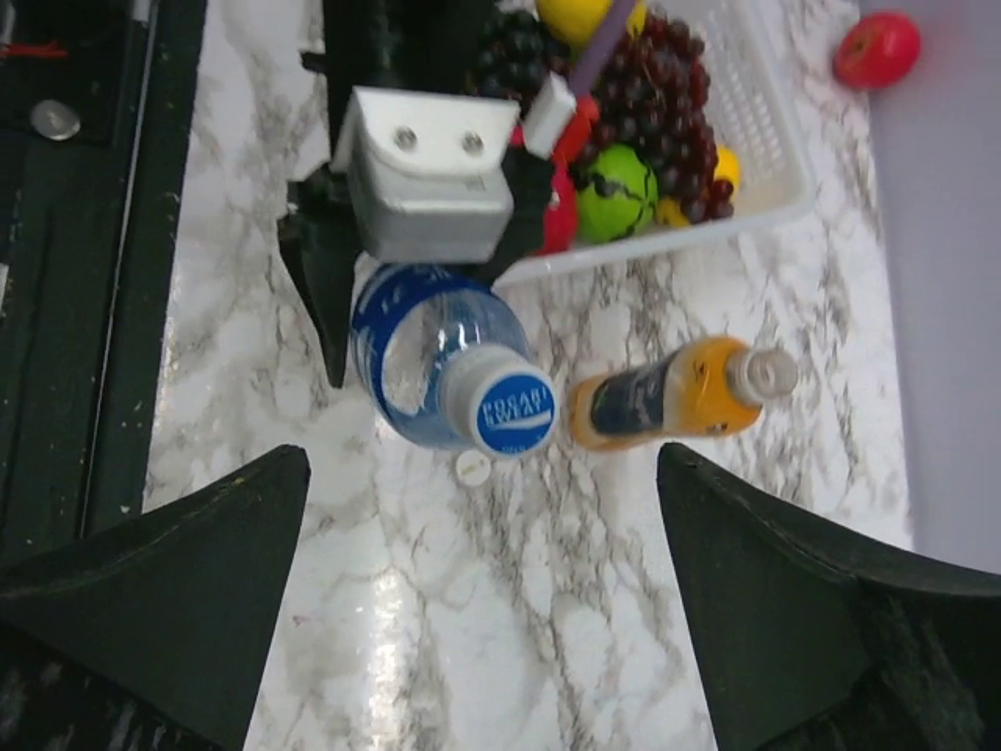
### Estimate the distance from the camera to the bottle near (707, 390).
The depth is 14.0 in.

### 4 in wide hole, the bottle near (707, 390) pass or not
(Y/N)
Y

### how long the white cap near (498, 399) in real life
1.5 in end to end.

### Now determine: the white cap near (498, 399) or the basket, which is farther from the camera?
The basket, it's more distant.

### Planning a pinch grasp: is the white cap near (498, 399) narrower than the 2 in finger gap? (Y/N)
Y

### What's the distance between the basket near (748, 110) and the bottle near (707, 390)?
My estimate is 13.0 in.

